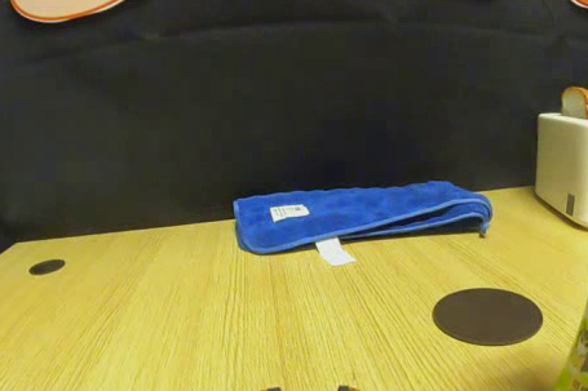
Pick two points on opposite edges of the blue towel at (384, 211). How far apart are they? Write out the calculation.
True span ~ 36.0 cm
Opposite edges: (235, 226), (488, 202)
Span in the image = sqrt((488 - 235)**2 + (226 - 202)**2) = 254 px
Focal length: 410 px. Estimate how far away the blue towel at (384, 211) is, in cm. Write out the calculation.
Distance from the camera = focal length * true span / span in the image = 410 * 36.0 / 254 = 58.1 cm
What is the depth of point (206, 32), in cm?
52.5
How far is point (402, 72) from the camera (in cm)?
56.2
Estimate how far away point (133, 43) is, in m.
0.517
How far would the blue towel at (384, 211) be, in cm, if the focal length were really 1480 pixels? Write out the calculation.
Distance from the camera = focal length * true span / span in the image = 1480 * 36.0 / 254 = 209.8 cm
